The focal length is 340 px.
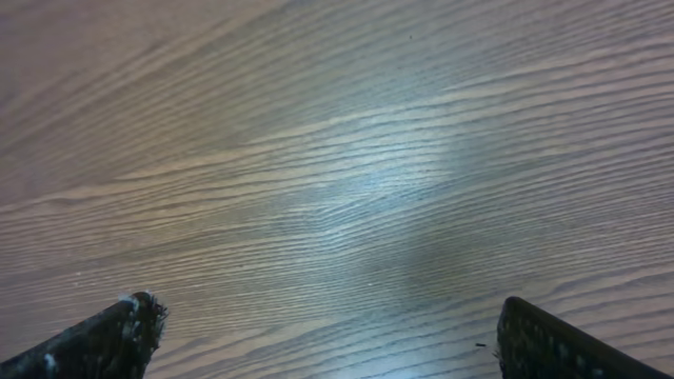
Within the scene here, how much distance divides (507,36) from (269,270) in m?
0.272

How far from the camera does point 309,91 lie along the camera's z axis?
0.972 feet

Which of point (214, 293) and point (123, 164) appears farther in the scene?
point (123, 164)

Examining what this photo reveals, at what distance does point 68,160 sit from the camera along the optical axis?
343 millimetres

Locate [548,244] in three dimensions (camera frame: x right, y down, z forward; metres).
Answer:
(0.160, 0.043, 0.254)

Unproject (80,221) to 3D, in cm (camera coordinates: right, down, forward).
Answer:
(-25.3, 3.4, 33.7)

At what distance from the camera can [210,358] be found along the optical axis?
304mm

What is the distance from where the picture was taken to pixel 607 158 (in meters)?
0.249

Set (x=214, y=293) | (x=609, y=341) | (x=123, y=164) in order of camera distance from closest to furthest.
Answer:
(x=609, y=341) → (x=214, y=293) → (x=123, y=164)

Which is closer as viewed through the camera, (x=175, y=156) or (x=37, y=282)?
(x=175, y=156)

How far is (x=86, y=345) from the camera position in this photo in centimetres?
6.9

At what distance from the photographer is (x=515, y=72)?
26.4 cm

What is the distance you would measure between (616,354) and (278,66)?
29.5 centimetres

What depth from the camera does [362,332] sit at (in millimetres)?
279

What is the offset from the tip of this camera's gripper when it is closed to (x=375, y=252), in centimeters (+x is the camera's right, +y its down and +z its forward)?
(3.4, 1.8, 18.5)

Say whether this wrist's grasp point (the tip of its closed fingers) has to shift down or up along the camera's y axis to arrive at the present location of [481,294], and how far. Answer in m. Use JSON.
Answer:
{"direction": "down", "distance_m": 0.047}

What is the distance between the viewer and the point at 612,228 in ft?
0.808

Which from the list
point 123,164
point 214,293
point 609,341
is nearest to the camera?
point 609,341

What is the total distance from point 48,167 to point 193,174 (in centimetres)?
16.6

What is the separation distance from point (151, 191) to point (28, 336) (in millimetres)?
201

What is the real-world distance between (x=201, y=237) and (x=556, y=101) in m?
0.315

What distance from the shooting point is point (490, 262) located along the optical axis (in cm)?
26.2

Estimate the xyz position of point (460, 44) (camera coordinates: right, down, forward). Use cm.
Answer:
(10.2, -11.5, 27.3)

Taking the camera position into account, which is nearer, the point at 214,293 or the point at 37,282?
the point at 214,293

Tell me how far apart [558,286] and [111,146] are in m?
0.411

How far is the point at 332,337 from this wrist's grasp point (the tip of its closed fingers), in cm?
20.9

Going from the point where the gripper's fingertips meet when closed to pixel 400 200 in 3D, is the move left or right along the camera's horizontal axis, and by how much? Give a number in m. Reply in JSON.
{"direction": "right", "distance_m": 0.054}
